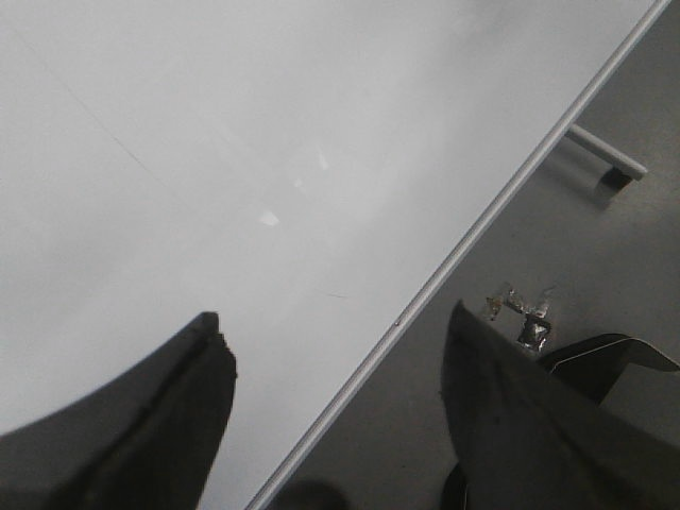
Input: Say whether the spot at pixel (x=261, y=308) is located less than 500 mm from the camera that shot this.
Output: yes
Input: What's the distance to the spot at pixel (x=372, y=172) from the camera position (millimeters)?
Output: 351 mm
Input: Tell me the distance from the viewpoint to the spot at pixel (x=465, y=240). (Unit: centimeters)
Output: 44.5 cm
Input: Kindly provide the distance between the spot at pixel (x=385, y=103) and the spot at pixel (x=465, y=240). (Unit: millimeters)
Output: 161 mm
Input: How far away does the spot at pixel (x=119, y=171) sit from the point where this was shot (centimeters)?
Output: 24.9 cm
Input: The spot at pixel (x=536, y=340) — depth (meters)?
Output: 1.098 m
